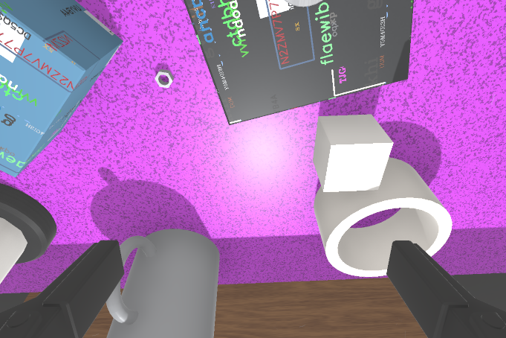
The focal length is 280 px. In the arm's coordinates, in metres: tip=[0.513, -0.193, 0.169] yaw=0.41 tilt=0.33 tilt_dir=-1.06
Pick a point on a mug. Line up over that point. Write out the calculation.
Mug: pixel (165, 297)
Going straight down, the gripper lands at: (249, 115)
Gap right in the image ≈ -0.068 m
Gap up in the image ≈ -0.117 m
Image right, in the arm's axes = (cos(yaw), sin(yaw)) = (cos(0.41), sin(0.41)) = (0.917, 0.399)
Image up, in the arm's axes = (-sin(yaw), cos(yaw)) = (-0.399, 0.917)
Move = gap right × image right + gap up × image up = -0.068 × (0.917, 0.399) + (-0.117) × (-0.399, 0.917) = (-0.016, -0.134) m
Target = tip + move = (0.513, -0.193) + (-0.016, -0.134) = (0.497, -0.327) m
Distance to move = √((-0.016)² + (-0.134)²) = 0.135 m
Lined up before the move (within 0.02 m)? 0.135 ≥ 0.02, so no
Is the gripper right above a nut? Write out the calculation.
Nut: pixel (160, 81)
Going straight down, the gripper lands at: (249, 115)
Gap right in the image ≈ -0.057 m
Gap up in the image ≈ 0.027 m
Image right, in the arm's axes = (cos(yaw), sin(yaw)) = (cos(0.41), sin(0.41)) = (0.917, 0.399)
Image up, in the arm's axes = (-sin(yaw), cos(yaw)) = (-0.399, 0.917)
Move = gap right × image right + gap up × image up = -0.057 × (0.917, 0.399) + 0.027 × (-0.399, 0.917) = (-0.063, 0.002) m
Target = tip + move = (0.513, -0.193) + (-0.063, 0.002) = (0.450, -0.191) m
Distance to move = √((-0.063)² + 0.002²) = 0.063 m
Lined up (within 0.02 m)? 0.063 ≥ 0.02, so no
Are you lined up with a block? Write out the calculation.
Block: pixel (351, 152)
Going straight down, the gripper lands at: (249, 115)
Gap right in the image ≈ 0.062 m
Gap up in the image ≈ -0.007 m
Image right, in the arm's axes = (cos(yaw), sin(yaw)) = (cos(0.41), sin(0.41)) = (0.917, 0.399)
Image up, in the arm's axes = (-sin(yaw), cos(yaw)) = (-0.399, 0.917)
Move = gap right × image right + gap up × image up = 0.062 × (0.917, 0.399) + (-0.007) × (-0.399, 0.917) = (0.060, 0.018) m
Target = tip + move = (0.513, -0.193) + (0.060, 0.018) = (0.573, -0.175) m
Distance to move = √(0.060² + 0.018²) = 0.063 m
Lined up (within 0.02 m)? 0.063 ≥ 0.02, so no
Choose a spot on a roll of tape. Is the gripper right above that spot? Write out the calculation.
Roll of tape: pixel (377, 238)
Going straight down, the gripper lands at: (249, 115)
Gap right in the image ≈ 0.119 m
Gap up in the image ≈ -0.120 m
Image right, in the arm's axes = (cos(yaw), sin(yaw)) = (cos(0.41), sin(0.41)) = (0.917, 0.399)
Image up, in the arm's axes = (-sin(yaw), cos(yaw)) = (-0.399, 0.917)
Move = gap right × image right + gap up × image up = 0.119 × (0.917, 0.399) + (-0.120) × (-0.399, 0.917) = (0.157, -0.063) m
Target = tip + move = (0.513, -0.193) + (0.157, -0.063) = (0.670, -0.256) m
Distance to move = √(0.157² + (-0.063)²) = 0.169 m
Lined up (within 0.02 m)? 0.169 ≥ 0.02, so no
